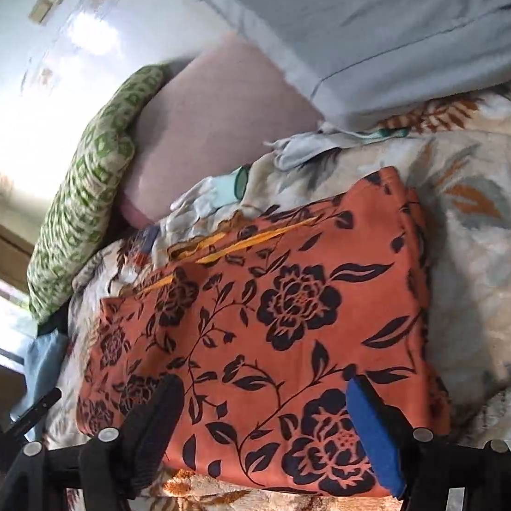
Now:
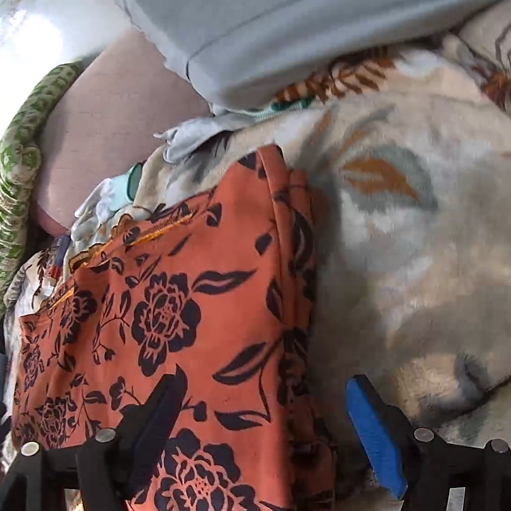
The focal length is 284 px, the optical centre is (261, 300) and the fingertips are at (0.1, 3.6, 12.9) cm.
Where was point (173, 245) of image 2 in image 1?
[302, 242]
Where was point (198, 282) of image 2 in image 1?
[337, 272]
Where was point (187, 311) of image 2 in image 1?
[327, 295]
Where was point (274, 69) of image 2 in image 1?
[392, 101]
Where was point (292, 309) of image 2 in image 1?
[423, 293]
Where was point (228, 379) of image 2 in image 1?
[377, 344]
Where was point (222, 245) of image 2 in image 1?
[357, 244]
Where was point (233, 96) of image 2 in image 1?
[354, 120]
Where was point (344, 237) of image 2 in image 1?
[451, 245]
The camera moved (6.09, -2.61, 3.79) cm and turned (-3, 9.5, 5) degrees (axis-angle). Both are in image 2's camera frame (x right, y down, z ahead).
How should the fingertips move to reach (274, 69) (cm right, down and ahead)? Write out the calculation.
Match in image 1: (392, 101)
Lens distortion: too large to triangulate
Depth ≈ 16.6 cm
Right of the camera ≈ 1.0 cm
Down from the camera ≈ -17.9 cm
From the fingertips = (right, down, depth) - fingertips = (1.0, -17.9, 16.6) - (0.1, 3.6, 12.9) = (0.9, -21.5, 3.7) cm
Between the fingers? no
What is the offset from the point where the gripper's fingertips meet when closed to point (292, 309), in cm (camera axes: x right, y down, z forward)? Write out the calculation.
Match in image 1: (423, 293)
Lens distortion: too large to triangulate
Depth ≈ 14.2 cm
Right of the camera = (x - centre x) · depth / focal length = (292 - 261) · 14.2 / 284 = 1.6 cm
Down from the camera = (y - centre y) · depth / focal length = (309 - 300) · 14.2 / 284 = 0.5 cm
From the fingertips = (right, down, depth) - fingertips = (1.6, 0.5, 14.2) - (0.1, 3.6, 12.9) = (1.5, -3.1, 1.3) cm
Between the fingers? no
